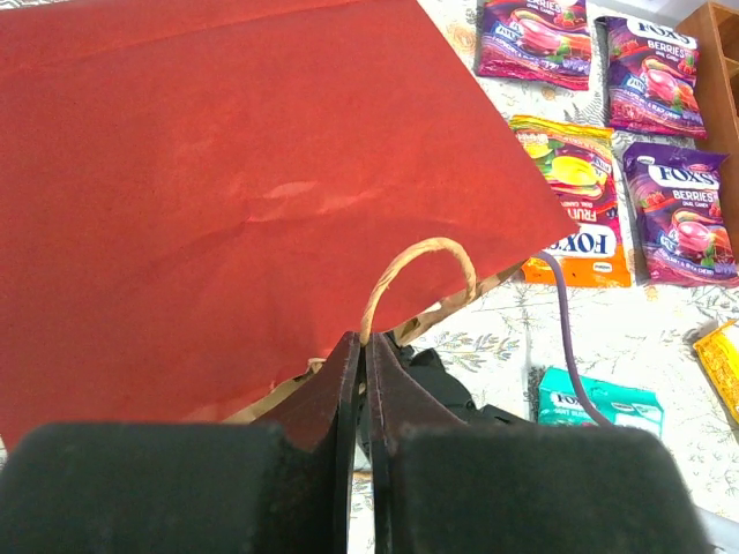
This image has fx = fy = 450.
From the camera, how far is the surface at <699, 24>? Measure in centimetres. 57.8 centimetres
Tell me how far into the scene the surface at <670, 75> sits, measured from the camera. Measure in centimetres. 53.6 centimetres
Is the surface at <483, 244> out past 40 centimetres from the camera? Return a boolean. False
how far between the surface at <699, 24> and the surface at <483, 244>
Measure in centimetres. 58.3 centimetres
